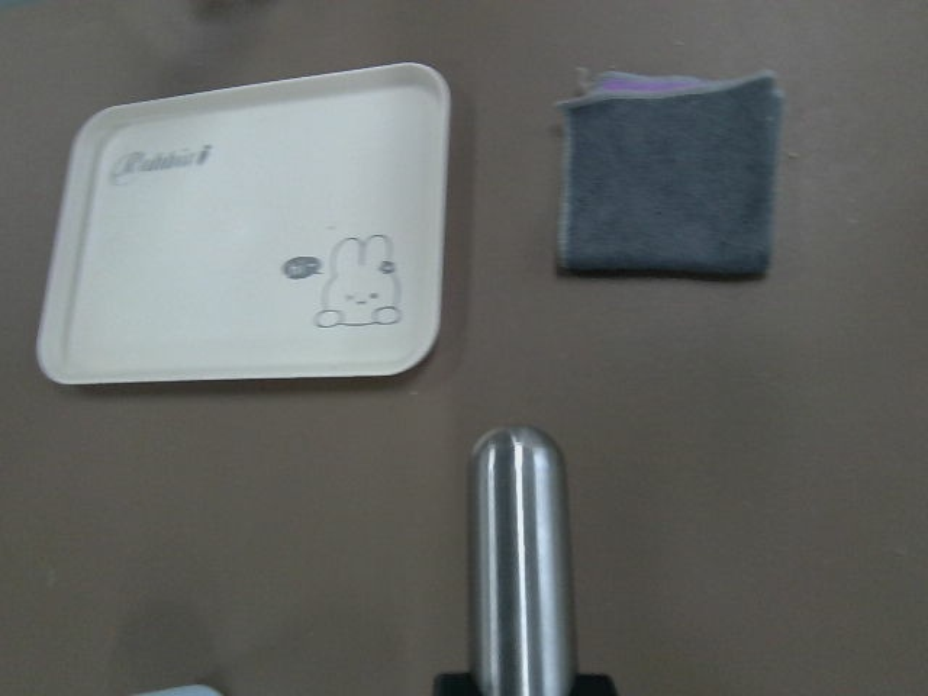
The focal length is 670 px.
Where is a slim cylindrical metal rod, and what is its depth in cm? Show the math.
Position in the image: (524, 656)
Endpoints: (471, 561), (569, 561)
Apparent span = 569 − 471 = 98 px
True span ≈ 1.9 cm
Depth = focal length × true span / apparent span = 670 × 1.9 / 98 = 13.0 cm
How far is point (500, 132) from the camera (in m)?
0.460
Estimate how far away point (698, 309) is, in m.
0.396
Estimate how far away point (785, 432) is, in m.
0.369
